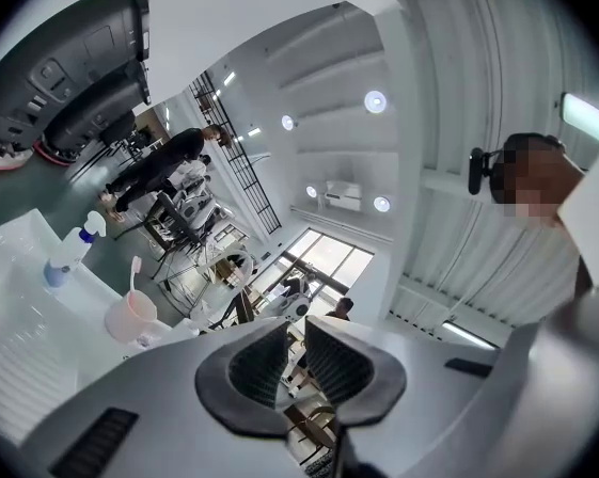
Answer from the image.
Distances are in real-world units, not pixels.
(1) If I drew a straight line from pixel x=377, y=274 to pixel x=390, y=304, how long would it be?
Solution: 172 cm
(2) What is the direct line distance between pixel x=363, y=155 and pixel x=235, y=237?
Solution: 688 cm
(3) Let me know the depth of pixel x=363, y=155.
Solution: 486 cm
